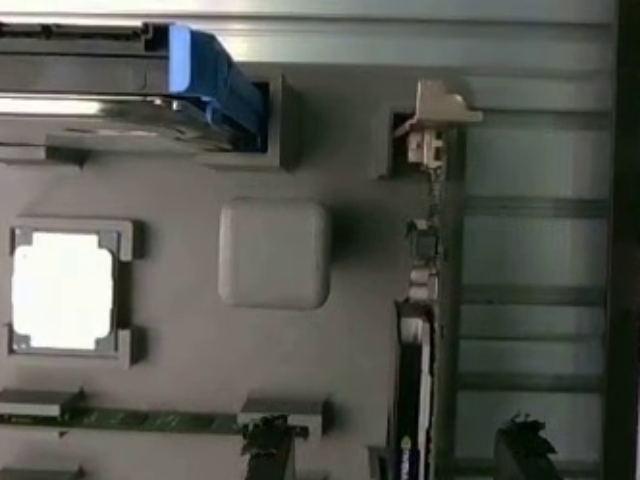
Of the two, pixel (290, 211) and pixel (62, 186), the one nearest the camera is pixel (290, 211).
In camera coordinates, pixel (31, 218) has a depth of 13 in.
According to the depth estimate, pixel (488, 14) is 13 in from the camera.
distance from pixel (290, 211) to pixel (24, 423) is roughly 7 in
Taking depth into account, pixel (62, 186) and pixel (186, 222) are 2 in apart.
